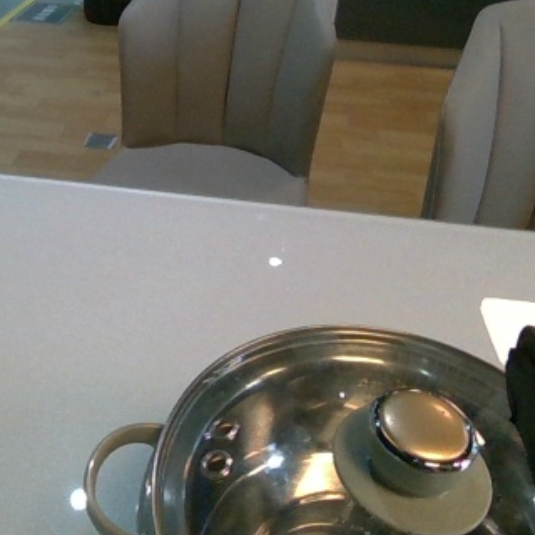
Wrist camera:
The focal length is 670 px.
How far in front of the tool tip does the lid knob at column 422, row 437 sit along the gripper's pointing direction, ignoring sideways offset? 115 millimetres
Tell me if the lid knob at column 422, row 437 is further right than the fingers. Yes
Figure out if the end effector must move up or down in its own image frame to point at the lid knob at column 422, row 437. Down
